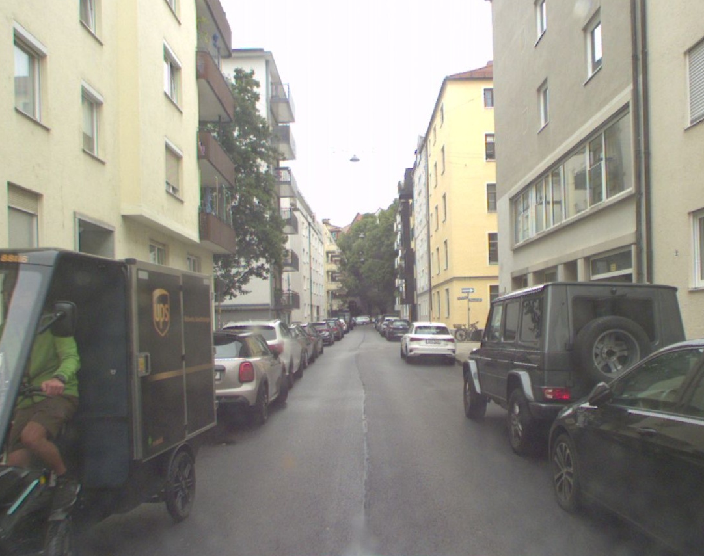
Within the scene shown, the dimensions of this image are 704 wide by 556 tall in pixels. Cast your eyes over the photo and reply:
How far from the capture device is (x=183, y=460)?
16.3 feet

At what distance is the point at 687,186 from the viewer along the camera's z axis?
11.1 m

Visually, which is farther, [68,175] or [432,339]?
[432,339]

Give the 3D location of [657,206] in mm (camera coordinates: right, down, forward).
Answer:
(5873, -1322, 12156)

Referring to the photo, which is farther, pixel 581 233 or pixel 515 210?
pixel 515 210

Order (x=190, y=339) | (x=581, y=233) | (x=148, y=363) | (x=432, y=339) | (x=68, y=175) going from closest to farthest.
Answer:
(x=148, y=363) → (x=190, y=339) → (x=68, y=175) → (x=581, y=233) → (x=432, y=339)

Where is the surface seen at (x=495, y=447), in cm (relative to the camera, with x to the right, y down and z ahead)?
(173, 203, 748)

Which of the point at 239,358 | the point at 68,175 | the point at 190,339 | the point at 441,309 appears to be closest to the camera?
the point at 190,339

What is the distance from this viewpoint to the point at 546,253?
19.5 meters

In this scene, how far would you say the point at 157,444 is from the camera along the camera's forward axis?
4.58 metres

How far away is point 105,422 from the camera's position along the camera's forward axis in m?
4.29

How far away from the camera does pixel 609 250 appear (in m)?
14.2

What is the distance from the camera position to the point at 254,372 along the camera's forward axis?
9.42m

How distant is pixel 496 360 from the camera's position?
8597 millimetres

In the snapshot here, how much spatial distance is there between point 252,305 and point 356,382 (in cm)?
2712

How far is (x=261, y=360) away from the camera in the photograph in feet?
32.4

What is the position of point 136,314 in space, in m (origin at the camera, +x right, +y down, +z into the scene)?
(-1.48, 0.26, 4.34)

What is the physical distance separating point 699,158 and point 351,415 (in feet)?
23.6

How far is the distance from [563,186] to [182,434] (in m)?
15.2

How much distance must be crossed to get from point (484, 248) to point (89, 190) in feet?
98.1

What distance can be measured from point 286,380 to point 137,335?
7850 mm

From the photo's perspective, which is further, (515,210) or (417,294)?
(417,294)

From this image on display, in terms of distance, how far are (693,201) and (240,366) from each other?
8.08m
